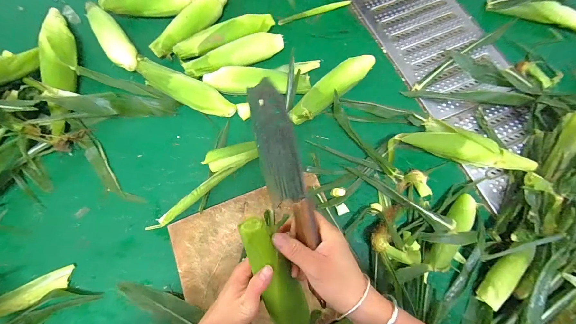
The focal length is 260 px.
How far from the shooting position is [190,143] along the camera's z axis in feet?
1.761

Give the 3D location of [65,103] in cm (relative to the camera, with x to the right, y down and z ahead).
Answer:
(-39.7, -10.5, 45.7)

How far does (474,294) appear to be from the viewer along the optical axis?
0.455 metres

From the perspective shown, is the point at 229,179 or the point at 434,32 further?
the point at 434,32

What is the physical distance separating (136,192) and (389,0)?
29.84 inches

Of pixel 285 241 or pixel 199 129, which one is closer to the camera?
pixel 285 241

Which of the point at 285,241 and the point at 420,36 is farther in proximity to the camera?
the point at 420,36

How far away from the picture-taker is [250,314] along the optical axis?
11.78 inches

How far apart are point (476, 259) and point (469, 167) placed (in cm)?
18.1

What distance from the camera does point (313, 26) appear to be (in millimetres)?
655

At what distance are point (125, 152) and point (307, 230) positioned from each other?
1.423 feet

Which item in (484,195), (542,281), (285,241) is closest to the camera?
(285,241)

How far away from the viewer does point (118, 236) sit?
475 millimetres

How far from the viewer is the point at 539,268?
0.430 metres

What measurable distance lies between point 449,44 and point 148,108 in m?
0.713

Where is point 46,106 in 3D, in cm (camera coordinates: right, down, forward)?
(-48.7, -11.2, 51.5)

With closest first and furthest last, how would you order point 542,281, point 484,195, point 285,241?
point 285,241 → point 542,281 → point 484,195

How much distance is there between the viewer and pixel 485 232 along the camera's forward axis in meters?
0.484

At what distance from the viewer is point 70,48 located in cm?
55.4

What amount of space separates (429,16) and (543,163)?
425 mm

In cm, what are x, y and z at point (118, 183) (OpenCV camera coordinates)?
(-33.5, 4.2, 50.6)

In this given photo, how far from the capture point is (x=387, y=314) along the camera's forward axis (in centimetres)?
26.7

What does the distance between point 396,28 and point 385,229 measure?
502mm
